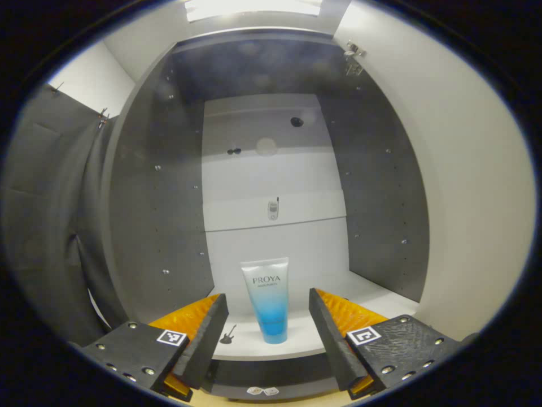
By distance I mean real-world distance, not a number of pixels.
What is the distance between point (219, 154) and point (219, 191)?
12.2cm

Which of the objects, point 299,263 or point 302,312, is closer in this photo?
point 302,312

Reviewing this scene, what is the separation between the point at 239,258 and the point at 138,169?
34.9cm

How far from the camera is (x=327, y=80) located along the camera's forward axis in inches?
15.24

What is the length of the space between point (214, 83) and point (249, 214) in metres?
0.44

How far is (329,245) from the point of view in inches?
17.75

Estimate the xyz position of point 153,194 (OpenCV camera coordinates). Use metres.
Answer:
(-0.167, -0.016, 0.219)

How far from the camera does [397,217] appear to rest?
25.0 cm

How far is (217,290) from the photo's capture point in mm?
404

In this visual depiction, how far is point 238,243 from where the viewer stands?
0.45 metres

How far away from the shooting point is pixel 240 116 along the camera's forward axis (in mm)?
500

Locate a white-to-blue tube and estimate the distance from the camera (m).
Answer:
[267, 299], 0.179 m

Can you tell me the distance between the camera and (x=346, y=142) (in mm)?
393

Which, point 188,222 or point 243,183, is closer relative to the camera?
point 188,222

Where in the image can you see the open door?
(471, 198)

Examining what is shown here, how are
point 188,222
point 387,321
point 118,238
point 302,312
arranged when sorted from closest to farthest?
point 387,321 < point 118,238 < point 302,312 < point 188,222

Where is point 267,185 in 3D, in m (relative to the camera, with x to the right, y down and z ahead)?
(-0.008, -0.055, 0.471)

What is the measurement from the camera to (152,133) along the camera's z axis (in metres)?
0.21

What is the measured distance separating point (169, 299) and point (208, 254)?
23.6cm
